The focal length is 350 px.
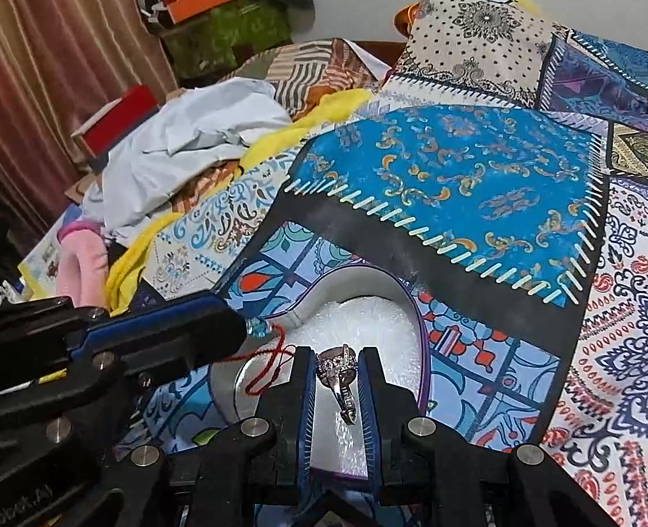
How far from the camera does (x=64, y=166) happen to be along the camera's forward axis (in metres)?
1.22

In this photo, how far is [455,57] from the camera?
42.5cm

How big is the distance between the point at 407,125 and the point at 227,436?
25.3 cm

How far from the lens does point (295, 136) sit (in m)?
0.40

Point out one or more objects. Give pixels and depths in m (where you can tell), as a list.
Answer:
- heart-shaped box [416, 316]: 0.144 m
- silver ring [338, 375]

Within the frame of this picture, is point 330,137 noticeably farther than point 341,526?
Yes

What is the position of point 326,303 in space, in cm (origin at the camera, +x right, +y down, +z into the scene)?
(0.1, 1.9, 17.2)

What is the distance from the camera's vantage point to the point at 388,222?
0.21 meters

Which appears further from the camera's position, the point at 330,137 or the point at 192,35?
the point at 192,35

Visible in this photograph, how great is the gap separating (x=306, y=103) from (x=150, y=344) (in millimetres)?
802

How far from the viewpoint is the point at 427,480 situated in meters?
0.06

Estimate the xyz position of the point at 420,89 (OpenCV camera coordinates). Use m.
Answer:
(0.137, -0.249, 0.450)

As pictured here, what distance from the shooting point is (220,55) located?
48.51 inches

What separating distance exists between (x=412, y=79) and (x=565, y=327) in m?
0.43

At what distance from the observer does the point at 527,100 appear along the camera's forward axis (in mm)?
380

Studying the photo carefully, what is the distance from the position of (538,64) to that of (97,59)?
1.68m

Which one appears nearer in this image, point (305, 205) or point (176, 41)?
point (305, 205)

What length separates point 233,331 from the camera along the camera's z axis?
113 mm
